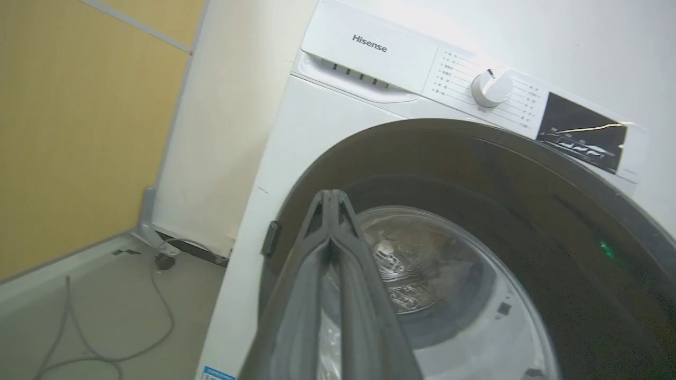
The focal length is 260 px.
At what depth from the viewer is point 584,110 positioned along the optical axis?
1.290 ft

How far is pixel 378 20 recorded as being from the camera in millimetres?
393

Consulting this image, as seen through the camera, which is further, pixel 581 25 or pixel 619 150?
pixel 581 25

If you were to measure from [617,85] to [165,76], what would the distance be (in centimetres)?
150.9

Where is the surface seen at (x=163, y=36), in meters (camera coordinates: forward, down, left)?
(0.772, -0.453, 0.532)

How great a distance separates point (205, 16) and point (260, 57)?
0.246 meters

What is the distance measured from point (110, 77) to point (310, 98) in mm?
640

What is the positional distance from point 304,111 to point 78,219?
2.692 ft

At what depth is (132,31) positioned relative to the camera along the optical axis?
67.1 centimetres

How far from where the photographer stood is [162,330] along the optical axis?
0.711 metres

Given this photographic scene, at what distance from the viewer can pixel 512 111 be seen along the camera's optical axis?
1.301 feet

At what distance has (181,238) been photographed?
1060mm

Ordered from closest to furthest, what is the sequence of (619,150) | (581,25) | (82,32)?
1. (619,150)
2. (82,32)
3. (581,25)

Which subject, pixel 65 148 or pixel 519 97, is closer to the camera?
pixel 519 97

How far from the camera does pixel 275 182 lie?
431 millimetres

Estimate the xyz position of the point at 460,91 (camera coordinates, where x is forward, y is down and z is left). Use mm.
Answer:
(397, -143, -193)

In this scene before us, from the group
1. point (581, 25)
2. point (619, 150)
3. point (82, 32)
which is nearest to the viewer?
point (619, 150)

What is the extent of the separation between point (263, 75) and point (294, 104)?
605 millimetres

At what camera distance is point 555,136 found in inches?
15.60

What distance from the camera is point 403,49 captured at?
15.64 inches

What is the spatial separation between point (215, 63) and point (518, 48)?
3.387 feet

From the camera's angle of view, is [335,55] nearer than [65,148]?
Yes

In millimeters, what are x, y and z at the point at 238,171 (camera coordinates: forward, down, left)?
(1001, -42, 379)
